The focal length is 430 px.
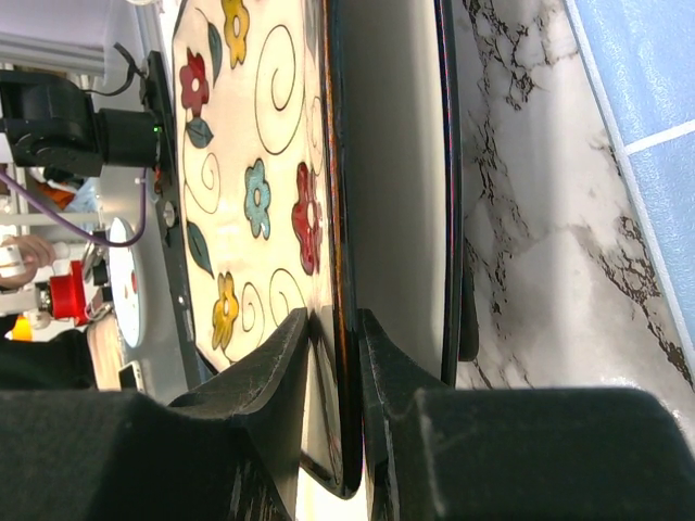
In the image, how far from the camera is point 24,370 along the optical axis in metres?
1.003

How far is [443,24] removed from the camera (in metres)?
0.109

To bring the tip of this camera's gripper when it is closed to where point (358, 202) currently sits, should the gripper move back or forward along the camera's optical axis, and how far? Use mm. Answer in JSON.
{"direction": "back", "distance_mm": 25}

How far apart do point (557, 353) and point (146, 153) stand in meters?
0.465

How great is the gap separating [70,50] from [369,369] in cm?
86.1

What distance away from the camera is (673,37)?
0.117 meters

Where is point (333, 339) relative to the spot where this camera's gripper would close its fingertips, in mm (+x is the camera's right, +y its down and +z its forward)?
(2, 1, -32)

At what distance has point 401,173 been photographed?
0.122 m

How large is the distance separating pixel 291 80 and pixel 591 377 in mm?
146

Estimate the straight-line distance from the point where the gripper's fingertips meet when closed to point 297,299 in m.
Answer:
0.016

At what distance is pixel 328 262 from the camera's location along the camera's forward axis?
0.383 feet

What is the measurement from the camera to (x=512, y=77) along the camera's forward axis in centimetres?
15.8

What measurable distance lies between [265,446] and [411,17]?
0.111m

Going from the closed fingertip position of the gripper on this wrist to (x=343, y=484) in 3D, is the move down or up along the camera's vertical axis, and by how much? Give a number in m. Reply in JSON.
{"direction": "down", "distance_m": 0.043}

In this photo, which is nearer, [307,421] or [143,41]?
[307,421]

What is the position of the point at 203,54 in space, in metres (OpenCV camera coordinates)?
(-0.078, -0.110, 0.224)

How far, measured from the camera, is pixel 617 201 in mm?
135

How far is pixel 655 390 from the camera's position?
13.2 cm

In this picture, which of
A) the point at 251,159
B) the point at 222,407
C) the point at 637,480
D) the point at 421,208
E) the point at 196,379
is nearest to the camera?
the point at 637,480

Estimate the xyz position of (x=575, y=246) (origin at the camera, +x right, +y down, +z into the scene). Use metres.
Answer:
(0.078, -0.005, 0.146)

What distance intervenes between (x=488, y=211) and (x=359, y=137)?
0.073 meters

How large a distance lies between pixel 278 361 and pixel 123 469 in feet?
0.198

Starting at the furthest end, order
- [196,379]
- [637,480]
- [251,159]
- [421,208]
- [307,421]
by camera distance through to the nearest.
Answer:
[196,379] > [251,159] > [307,421] > [421,208] > [637,480]

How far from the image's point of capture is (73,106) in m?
0.411

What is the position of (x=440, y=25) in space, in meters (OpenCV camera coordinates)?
(0.023, -0.061, 0.109)

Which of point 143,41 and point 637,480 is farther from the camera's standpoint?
point 143,41
